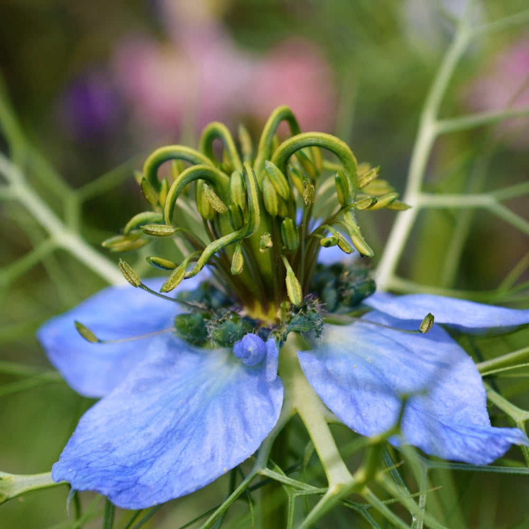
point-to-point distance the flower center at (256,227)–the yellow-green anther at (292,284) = 5 millimetres
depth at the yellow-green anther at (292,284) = 71 millimetres
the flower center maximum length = 24 millimetres
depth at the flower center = 71 millimetres
